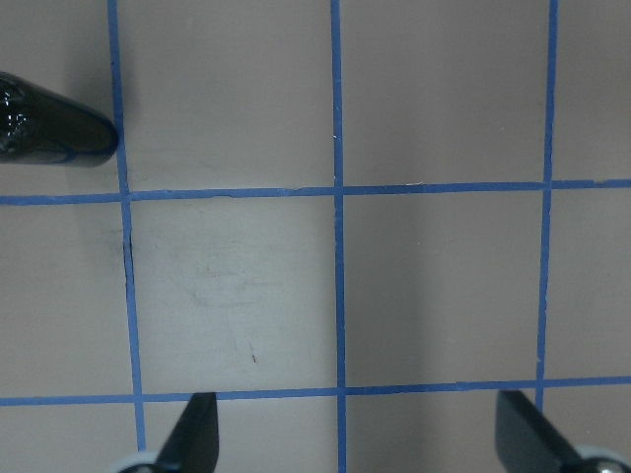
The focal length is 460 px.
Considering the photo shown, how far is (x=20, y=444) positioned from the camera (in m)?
0.538

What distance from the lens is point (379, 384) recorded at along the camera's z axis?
543 mm

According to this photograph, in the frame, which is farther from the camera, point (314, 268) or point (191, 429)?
point (314, 268)

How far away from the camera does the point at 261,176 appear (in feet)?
1.680

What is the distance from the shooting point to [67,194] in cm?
50.8

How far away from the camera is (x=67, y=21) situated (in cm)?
48.8

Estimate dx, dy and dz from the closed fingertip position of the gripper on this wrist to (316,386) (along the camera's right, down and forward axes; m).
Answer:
(-0.015, 0.121, 0.381)

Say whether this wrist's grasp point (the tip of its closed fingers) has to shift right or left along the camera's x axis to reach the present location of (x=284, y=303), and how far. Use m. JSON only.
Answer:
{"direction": "left", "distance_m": 0.053}

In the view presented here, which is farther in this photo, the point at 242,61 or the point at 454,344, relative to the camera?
the point at 454,344

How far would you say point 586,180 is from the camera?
1.719ft

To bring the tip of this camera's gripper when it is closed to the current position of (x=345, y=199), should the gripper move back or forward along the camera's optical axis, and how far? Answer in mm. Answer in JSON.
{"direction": "forward", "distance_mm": 357}

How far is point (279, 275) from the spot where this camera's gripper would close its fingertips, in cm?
36.9

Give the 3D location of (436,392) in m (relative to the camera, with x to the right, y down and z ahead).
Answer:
(0.139, 0.188, 0.546)

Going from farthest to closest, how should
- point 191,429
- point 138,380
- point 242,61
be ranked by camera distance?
point 138,380 → point 242,61 → point 191,429

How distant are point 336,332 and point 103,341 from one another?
0.271 m

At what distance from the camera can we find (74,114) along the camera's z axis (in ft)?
1.367

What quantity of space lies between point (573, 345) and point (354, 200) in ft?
1.038

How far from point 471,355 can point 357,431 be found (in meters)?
0.164

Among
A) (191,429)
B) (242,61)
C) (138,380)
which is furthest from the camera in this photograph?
(138,380)

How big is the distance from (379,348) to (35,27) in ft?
1.709

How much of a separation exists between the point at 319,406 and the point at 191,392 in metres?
0.152

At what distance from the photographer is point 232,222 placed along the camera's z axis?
517 mm

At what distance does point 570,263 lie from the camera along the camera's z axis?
21.03 inches

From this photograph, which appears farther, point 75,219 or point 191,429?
point 75,219

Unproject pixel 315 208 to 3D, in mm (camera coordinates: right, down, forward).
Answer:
(-5, -31, 518)

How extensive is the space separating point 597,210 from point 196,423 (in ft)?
1.787

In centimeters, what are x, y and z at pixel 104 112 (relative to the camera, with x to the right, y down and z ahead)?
(-23.7, -13.5, 50.0)
